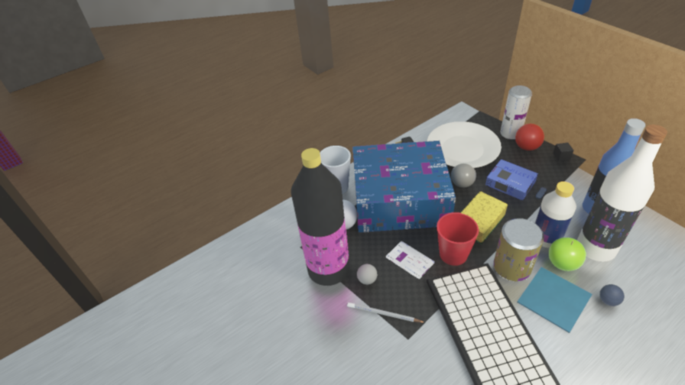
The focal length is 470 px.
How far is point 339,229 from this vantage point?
0.838m

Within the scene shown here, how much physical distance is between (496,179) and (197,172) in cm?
180.3

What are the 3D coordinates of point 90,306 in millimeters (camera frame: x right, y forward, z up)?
(-972, 1803, -441)

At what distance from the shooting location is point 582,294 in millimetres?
882

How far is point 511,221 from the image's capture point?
881 mm

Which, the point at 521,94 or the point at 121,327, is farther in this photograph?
the point at 521,94

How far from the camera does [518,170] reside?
1092 millimetres

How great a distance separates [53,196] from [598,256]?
8.233 ft

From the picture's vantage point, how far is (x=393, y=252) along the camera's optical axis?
984mm

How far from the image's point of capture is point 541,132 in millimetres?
1136

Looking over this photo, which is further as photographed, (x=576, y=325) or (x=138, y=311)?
(x=138, y=311)

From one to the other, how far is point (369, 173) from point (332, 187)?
26.2 cm

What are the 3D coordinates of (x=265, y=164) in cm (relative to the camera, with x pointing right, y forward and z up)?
(-40.9, 248.9, 14.9)

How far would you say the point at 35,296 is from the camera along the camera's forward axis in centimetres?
199.7

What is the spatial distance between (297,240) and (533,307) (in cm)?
49.2

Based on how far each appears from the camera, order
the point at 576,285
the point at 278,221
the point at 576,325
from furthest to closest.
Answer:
the point at 278,221
the point at 576,285
the point at 576,325

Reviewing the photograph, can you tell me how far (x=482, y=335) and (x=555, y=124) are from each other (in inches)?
32.24

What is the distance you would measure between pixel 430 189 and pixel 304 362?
1.390 feet

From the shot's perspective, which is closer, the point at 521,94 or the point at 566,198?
the point at 566,198

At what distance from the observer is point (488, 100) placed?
2751 millimetres

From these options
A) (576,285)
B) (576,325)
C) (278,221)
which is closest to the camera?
(576,325)

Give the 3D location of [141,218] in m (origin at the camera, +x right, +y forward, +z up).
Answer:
(-0.977, 2.276, -0.125)

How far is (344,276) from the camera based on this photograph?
942 mm
